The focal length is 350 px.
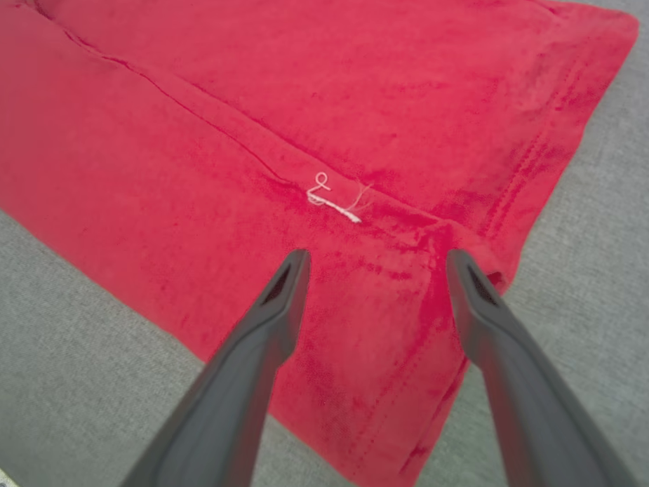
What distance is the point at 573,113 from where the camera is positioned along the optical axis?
137mm

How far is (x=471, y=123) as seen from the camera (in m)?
0.146

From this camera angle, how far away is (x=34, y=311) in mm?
168

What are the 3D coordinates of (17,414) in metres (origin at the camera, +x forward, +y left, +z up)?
(0.165, 0.136, -0.076)

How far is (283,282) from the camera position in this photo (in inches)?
3.78

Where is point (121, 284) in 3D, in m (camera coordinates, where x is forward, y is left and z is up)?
(0.162, 0.088, -0.018)

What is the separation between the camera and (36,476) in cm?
16.3

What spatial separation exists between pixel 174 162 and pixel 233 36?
7.3cm

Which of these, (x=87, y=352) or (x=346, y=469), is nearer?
(x=346, y=469)

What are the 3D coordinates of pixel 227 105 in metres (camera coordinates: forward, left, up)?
(0.167, 0.045, 0.065)

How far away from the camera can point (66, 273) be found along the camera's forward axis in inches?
6.65

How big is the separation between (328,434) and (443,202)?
102 mm

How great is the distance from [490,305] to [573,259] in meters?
0.081

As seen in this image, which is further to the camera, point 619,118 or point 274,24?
point 274,24

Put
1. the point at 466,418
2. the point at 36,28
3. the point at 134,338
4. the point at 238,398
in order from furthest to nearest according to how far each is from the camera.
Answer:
the point at 36,28
the point at 134,338
the point at 466,418
the point at 238,398

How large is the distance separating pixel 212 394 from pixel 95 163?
153 millimetres

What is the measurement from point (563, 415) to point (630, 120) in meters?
0.162

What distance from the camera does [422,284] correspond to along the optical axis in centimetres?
13.4

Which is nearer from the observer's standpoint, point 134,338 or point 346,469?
point 346,469

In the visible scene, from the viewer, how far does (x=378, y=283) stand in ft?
0.451

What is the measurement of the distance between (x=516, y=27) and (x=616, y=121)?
0.068 m

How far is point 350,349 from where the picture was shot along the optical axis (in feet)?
0.445

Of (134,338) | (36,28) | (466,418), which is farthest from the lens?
(36,28)
